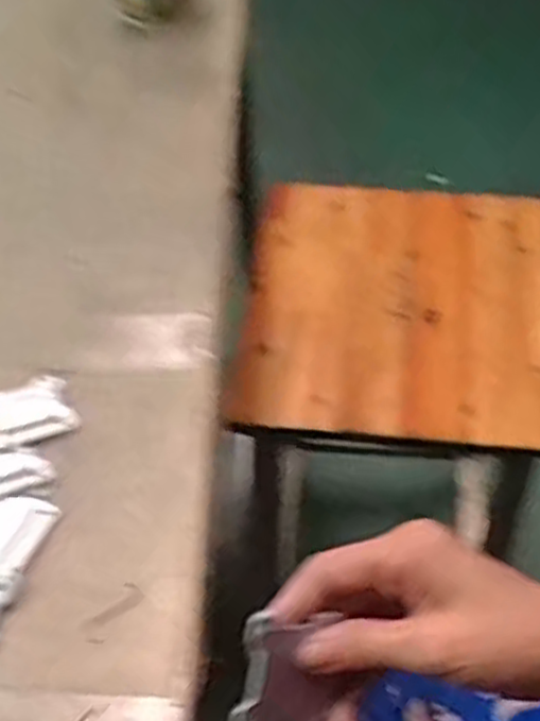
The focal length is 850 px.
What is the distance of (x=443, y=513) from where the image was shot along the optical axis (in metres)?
1.22

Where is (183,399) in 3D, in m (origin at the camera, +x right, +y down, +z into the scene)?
(-0.055, 0.025, 0.544)

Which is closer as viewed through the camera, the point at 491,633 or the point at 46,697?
the point at 491,633

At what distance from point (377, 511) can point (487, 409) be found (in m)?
0.55

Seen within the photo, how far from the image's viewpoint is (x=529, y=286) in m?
0.78

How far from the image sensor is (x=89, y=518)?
1.656 ft

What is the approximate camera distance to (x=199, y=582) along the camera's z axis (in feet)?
1.55

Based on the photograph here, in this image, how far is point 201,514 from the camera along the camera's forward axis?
1.632ft

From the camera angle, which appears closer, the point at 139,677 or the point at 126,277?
the point at 139,677

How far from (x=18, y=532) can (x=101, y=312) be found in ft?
0.55

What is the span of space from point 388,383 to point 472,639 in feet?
1.42

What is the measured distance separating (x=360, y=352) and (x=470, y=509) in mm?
548

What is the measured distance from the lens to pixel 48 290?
607 millimetres

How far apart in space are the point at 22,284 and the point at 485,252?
16.93 inches

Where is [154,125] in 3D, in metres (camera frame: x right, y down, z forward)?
(-0.091, -0.185, 0.680)

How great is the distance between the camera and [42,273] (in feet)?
2.02

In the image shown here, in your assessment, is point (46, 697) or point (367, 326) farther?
point (367, 326)

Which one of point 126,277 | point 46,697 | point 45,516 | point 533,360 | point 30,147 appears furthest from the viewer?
point 533,360

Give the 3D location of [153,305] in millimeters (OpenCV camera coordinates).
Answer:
(-80, -38, 586)

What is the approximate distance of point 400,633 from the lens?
0.33 m

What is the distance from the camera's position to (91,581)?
478 mm

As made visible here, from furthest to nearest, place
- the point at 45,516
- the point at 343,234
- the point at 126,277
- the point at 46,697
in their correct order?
1. the point at 343,234
2. the point at 126,277
3. the point at 45,516
4. the point at 46,697

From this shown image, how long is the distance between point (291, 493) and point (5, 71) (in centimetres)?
69.5
